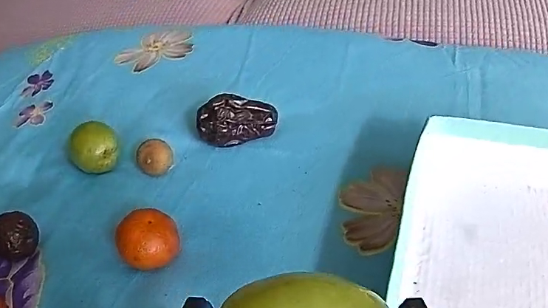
Looking at this photo, what's the depth of the tangerine near 145,236?
23.2 centimetres

Looking at this photo, what's the depth of the dark date near 227,120?
29.8 centimetres

Looking at this photo, what's the depth of the small brown fruit near 153,156?
29.3 centimetres

How long is the dark date near 227,120 from one end to the other?
5.6 centimetres

Let's figure out how wide the dark date near 227,120 is.
3.4 centimetres

need distance the tangerine near 145,236 to the dark date near 227,120
10.3 centimetres

